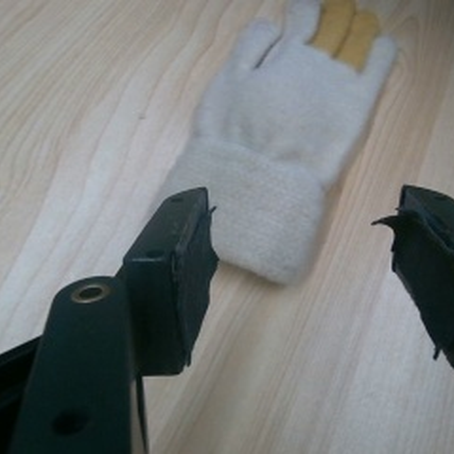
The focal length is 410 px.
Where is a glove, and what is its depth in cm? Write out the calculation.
Location: (286, 106)
Edge pixels: (205, 94), (349, 157)
Size in the image = sqrt((349 - 205)^2 + (157 - 94)^2) = 157 px
Physical size ≈ 8.5 cm
Distance = focal length * physical size / size in the image = 410 * 8.5 / 157 = 22.2 cm
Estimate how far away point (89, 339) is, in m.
0.063
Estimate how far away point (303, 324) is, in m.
0.186
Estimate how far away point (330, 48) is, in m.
0.243
